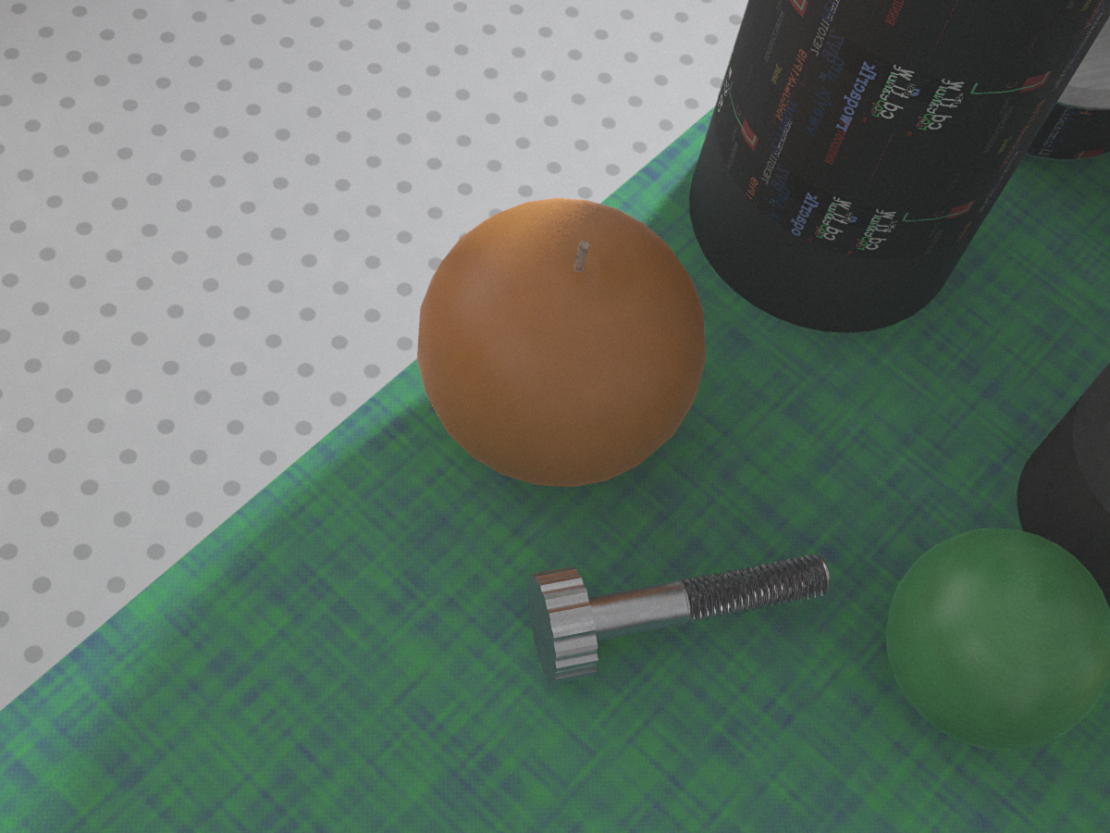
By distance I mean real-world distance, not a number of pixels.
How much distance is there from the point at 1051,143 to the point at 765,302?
4.62 inches

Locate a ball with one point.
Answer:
[1000, 639]

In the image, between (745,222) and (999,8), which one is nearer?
(999,8)

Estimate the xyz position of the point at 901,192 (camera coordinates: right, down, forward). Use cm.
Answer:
(9.2, -6.0, 40.6)

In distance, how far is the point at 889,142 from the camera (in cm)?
38.9

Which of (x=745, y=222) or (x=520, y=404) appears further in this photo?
(x=745, y=222)

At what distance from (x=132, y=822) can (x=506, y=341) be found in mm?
150

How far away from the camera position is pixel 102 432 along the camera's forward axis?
1.458 metres

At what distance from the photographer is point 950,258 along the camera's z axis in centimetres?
45.0

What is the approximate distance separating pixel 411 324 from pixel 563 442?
3.893ft

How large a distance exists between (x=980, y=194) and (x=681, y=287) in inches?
3.60

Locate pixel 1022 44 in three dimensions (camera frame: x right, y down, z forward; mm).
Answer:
(110, -87, 357)

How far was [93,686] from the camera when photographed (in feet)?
1.274

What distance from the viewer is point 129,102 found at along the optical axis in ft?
5.412

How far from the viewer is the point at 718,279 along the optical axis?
47.2 cm

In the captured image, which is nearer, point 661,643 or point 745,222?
point 661,643

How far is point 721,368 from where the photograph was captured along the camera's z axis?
0.457 metres

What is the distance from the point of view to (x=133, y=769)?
380 mm
